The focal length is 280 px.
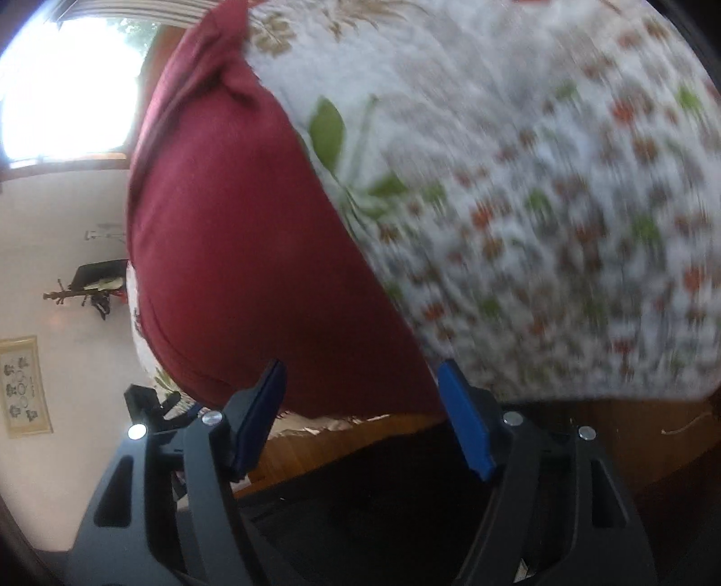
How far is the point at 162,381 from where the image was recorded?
17.43 inches

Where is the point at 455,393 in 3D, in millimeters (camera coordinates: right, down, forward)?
(36, 38, 97)

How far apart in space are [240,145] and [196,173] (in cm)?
4.7

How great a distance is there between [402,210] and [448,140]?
0.145 ft

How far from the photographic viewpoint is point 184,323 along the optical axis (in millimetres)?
206

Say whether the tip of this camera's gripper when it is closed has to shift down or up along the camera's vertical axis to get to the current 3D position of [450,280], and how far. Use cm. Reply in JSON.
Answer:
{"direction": "up", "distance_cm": 4.4}

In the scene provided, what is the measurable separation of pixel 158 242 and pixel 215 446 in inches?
8.41

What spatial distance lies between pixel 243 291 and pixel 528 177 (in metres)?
0.183

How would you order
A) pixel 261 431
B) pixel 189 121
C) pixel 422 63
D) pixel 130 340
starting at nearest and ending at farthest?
pixel 261 431 < pixel 422 63 < pixel 189 121 < pixel 130 340

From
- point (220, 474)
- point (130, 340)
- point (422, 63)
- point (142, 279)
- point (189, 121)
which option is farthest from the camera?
point (130, 340)

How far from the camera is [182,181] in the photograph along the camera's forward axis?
16.2cm

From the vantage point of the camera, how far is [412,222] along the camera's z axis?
0.442 ft

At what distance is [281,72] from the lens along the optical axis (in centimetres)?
16.2

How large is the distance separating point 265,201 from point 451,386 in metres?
0.139

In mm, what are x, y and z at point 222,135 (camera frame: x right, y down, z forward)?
(-89, -101, 136)

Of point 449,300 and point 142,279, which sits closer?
point 449,300

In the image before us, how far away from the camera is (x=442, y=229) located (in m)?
0.130

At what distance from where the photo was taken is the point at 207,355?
21.5 centimetres

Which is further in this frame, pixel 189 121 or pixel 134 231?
pixel 134 231

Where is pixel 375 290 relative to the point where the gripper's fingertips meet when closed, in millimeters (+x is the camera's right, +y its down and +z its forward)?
(6, -39, 32)

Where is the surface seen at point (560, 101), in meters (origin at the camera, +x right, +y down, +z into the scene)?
(0.091, -0.089, 0.078)

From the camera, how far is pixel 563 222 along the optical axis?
0.330ft

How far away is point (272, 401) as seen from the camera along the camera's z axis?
0.309ft

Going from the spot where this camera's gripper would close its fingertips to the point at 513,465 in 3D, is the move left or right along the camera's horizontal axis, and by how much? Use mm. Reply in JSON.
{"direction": "right", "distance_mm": 38}

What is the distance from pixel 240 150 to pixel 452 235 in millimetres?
132

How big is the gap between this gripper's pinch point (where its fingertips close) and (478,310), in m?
0.066

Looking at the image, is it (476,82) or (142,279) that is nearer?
(476,82)
